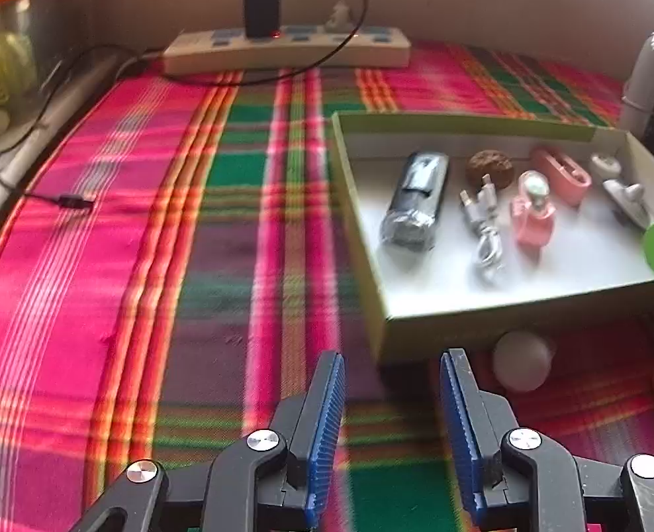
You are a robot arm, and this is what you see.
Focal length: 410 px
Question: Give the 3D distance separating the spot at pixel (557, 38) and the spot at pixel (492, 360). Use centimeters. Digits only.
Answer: 52.7

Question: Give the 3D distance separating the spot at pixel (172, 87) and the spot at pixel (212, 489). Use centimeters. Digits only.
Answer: 37.9

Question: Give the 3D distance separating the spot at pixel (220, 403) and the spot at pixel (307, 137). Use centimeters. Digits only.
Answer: 19.4

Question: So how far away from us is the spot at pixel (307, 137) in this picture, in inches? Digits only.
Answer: 11.0

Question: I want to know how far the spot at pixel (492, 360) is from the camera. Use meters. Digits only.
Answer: 0.163

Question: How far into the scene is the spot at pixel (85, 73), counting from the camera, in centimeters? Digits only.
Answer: 39.3

